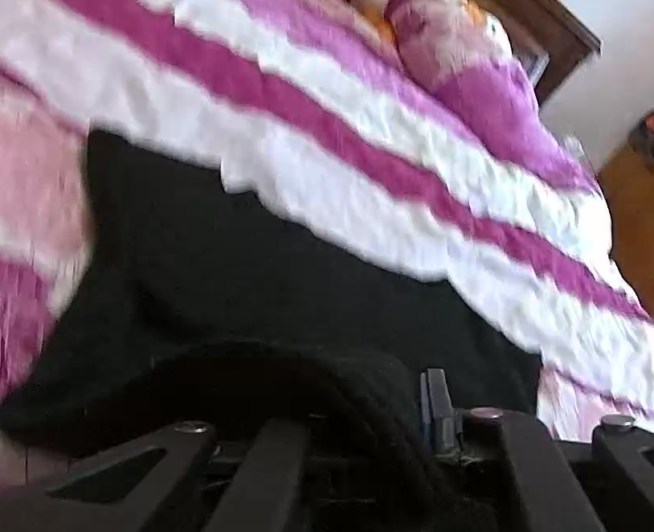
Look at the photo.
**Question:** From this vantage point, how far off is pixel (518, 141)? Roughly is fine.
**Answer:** 121 cm

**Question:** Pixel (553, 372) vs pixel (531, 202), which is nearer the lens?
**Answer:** pixel (553, 372)

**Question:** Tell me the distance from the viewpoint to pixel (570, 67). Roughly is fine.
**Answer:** 228 cm

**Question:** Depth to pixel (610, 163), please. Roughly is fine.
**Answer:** 256 cm

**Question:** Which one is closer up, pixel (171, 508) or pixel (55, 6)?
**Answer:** pixel (171, 508)

